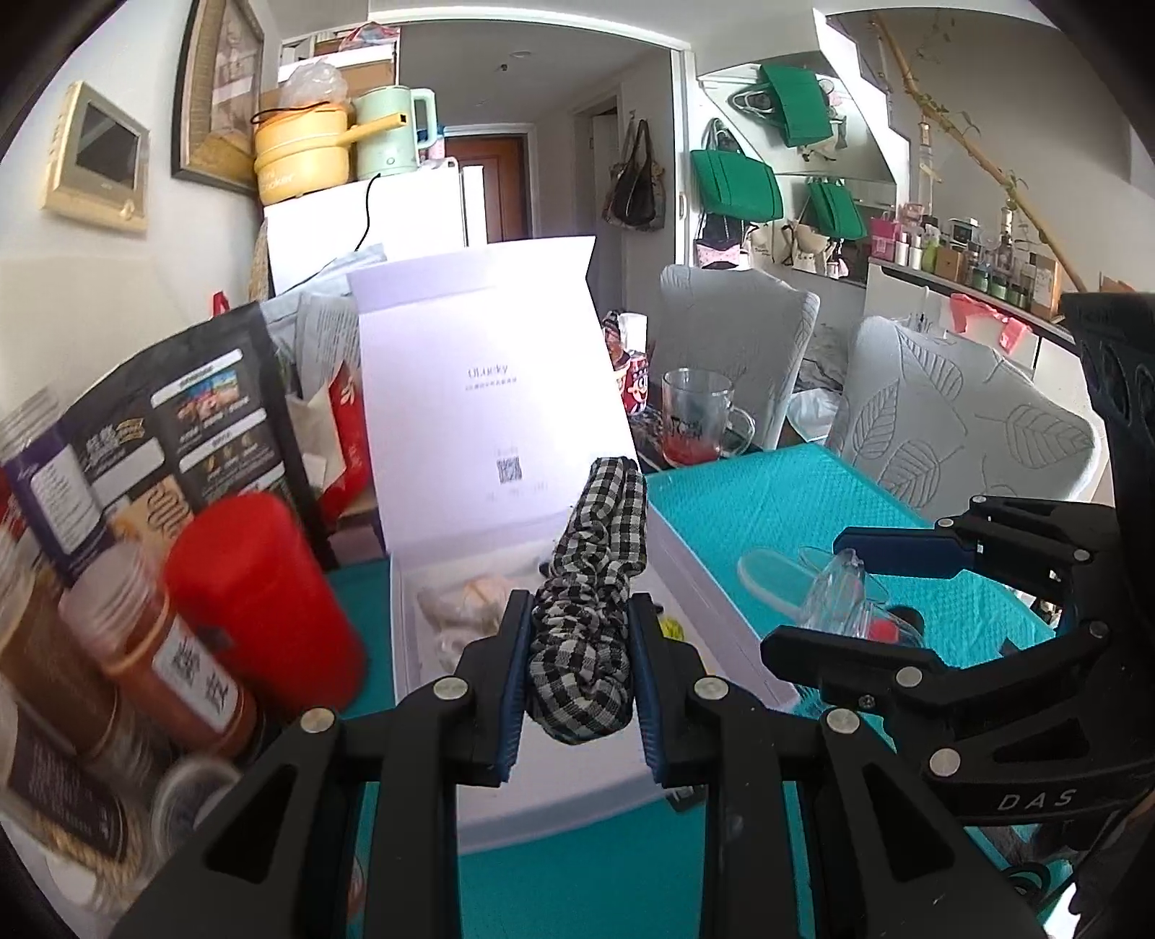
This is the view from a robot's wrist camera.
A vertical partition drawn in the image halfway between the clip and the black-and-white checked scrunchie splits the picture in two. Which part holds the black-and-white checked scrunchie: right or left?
left
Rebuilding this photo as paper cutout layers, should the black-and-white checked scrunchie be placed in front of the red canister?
yes
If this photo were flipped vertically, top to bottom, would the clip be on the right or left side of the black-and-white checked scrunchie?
right
